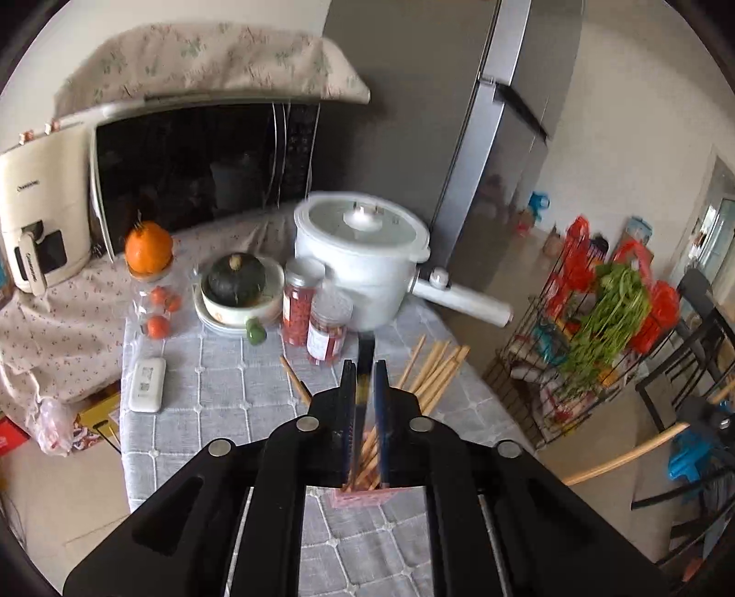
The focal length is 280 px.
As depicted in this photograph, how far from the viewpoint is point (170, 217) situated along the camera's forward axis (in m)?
0.410

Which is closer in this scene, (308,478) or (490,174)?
(308,478)

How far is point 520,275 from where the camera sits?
164.7cm

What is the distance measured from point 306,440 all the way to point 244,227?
0.615 m

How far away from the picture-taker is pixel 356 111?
0.640m

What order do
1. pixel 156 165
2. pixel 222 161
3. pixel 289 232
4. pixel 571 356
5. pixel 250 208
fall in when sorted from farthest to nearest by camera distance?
pixel 289 232 → pixel 250 208 → pixel 222 161 → pixel 571 356 → pixel 156 165

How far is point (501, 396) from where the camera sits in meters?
0.683

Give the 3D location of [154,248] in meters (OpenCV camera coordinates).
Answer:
(-0.306, -0.075, 0.318)

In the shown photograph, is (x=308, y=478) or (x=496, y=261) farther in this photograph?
(x=496, y=261)

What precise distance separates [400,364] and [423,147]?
18.64 inches

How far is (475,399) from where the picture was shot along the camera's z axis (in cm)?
45.4

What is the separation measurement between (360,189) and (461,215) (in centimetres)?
29.9

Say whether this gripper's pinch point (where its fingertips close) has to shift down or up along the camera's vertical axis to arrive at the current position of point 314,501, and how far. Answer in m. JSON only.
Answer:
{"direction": "down", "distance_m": 0.217}

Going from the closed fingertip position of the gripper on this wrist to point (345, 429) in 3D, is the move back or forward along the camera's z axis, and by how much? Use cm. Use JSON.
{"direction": "back", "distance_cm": 5.2}

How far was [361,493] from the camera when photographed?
233 millimetres

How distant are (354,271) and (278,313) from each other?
144 mm

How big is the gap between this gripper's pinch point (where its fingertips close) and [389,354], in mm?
374

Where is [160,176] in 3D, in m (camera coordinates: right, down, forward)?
(-0.349, -0.210, 0.349)

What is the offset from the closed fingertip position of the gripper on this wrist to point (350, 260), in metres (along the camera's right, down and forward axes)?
(-0.024, -0.092, 0.278)

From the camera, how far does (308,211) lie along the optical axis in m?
0.466

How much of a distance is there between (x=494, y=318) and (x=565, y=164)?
2.458 metres

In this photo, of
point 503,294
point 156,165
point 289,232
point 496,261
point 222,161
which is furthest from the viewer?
point 503,294

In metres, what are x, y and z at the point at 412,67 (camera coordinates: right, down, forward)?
(0.106, -0.542, 0.487)

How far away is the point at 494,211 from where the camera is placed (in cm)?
72.5

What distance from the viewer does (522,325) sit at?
646 millimetres

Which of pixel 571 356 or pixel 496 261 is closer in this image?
pixel 571 356

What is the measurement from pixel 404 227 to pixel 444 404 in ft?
1.041
